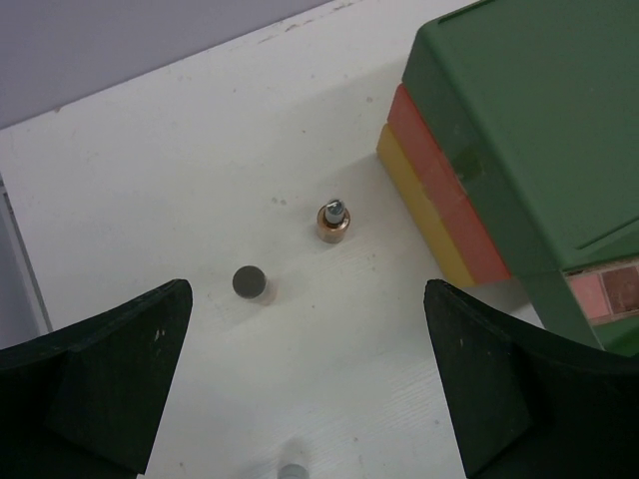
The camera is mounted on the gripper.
Question: Fingertips to the smaller grey-tipped tube located at x=333, y=220: how far in cm?
Answer: 24.8 centimeters

Question: In which lateral direction, left or right, does the dark-capped peach tube located at x=251, y=282 sit relative to the gripper?
Answer: left

Question: How far does the TCP still need to travel forward to reach the level of the dark-capped peach tube located at x=251, y=282 in cm?
Answer: 11.2 centimeters

